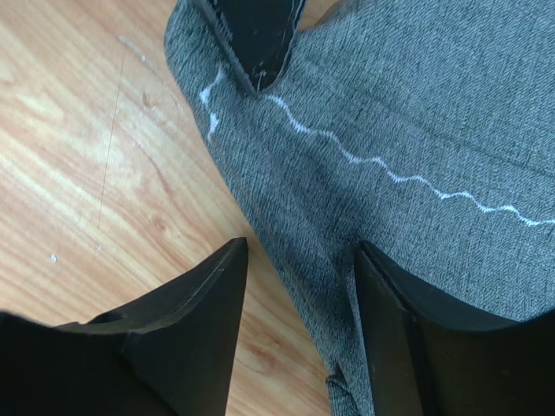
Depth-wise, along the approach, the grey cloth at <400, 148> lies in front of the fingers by 0.03 m.
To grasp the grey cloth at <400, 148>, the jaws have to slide right.
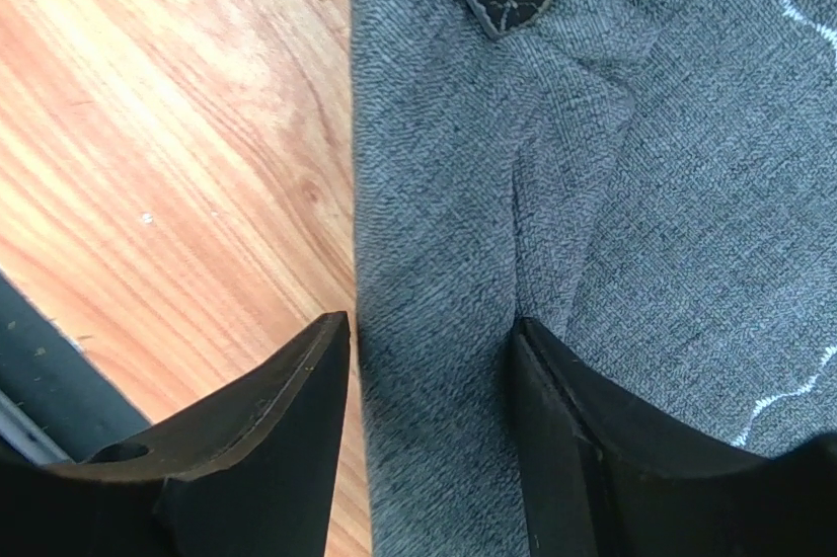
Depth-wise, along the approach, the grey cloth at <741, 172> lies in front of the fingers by 0.04 m.
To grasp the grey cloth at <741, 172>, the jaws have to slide right.
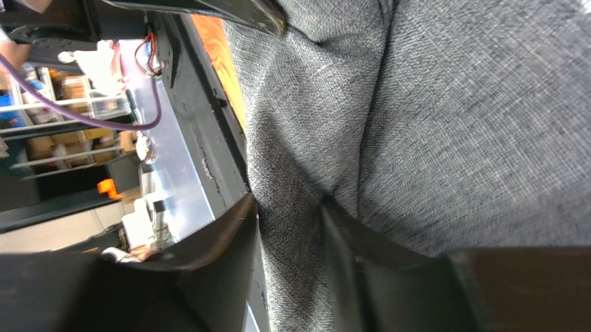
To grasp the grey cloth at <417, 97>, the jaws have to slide right.
